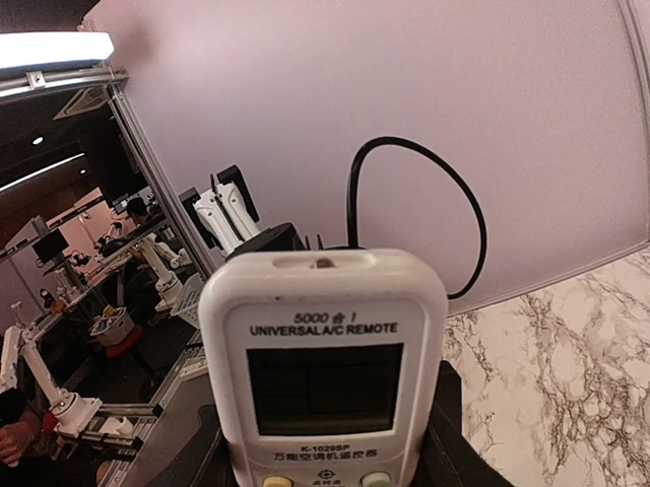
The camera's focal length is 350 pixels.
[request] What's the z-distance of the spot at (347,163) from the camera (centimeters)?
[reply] 63.1
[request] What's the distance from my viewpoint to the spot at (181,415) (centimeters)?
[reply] 70.3
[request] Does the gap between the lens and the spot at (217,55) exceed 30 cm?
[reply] Yes.
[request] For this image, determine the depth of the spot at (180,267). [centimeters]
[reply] 129.0
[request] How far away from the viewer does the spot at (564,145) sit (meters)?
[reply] 0.534
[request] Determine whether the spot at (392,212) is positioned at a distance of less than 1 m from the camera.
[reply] Yes.
